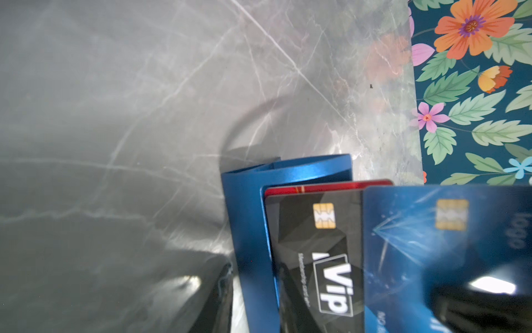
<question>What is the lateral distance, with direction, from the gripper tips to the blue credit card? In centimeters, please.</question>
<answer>right 6.5</answer>
